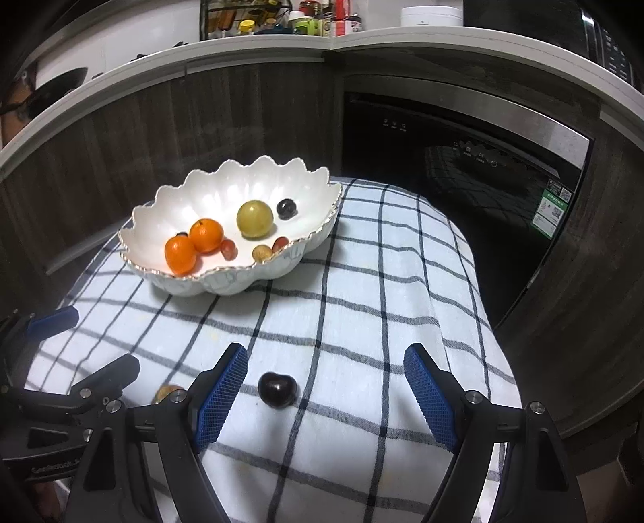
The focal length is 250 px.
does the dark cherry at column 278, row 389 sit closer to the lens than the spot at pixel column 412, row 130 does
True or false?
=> true
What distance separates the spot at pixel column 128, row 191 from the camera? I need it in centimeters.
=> 44.4 centimetres
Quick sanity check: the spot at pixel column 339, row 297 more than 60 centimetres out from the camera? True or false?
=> false
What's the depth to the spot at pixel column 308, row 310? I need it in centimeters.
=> 23.4 centimetres
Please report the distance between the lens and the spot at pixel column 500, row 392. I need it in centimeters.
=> 15.5 centimetres
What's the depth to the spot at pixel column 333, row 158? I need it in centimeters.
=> 70.1 centimetres
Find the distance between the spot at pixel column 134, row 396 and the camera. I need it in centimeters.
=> 15.3 centimetres
